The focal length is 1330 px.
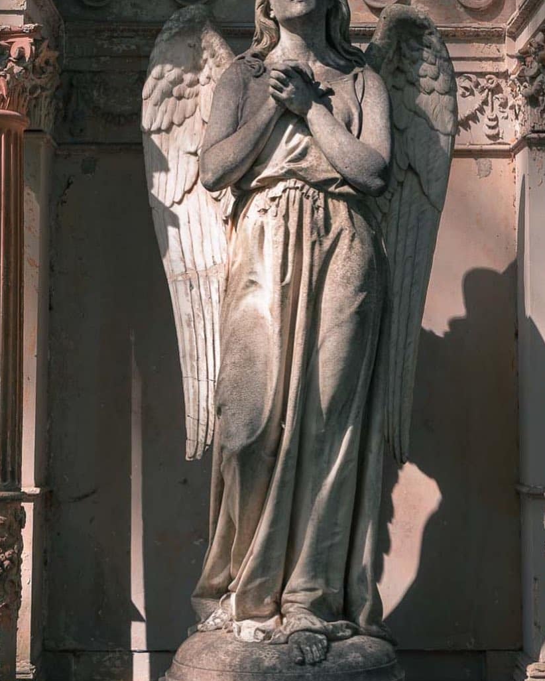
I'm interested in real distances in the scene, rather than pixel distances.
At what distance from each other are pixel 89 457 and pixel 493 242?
2.48 meters

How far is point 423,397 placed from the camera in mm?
7212

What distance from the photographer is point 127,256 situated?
23.7 ft

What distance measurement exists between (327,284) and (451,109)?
1.23 meters

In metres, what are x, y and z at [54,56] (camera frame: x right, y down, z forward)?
(-1.10, -1.43, 6.71)

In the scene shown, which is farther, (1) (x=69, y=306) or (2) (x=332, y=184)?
(1) (x=69, y=306)

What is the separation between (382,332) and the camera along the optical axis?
221 inches

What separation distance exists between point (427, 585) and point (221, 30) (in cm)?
318

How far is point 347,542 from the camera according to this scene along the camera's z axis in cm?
549

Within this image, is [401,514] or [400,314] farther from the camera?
[401,514]

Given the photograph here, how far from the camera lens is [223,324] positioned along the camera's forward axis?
18.2 feet

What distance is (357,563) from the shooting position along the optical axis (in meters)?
5.51

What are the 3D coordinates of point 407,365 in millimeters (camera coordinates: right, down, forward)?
(604, 113, 5946)

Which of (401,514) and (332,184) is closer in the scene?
(332,184)

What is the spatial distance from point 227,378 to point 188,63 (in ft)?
5.60

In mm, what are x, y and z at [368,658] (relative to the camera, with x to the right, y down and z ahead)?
(377, 1245, 5190)

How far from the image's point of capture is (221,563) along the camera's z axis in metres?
5.62

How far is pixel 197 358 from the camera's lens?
6.05 m

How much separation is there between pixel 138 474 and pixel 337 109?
8.19 ft

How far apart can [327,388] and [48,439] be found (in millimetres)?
2266

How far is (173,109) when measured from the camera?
626 cm
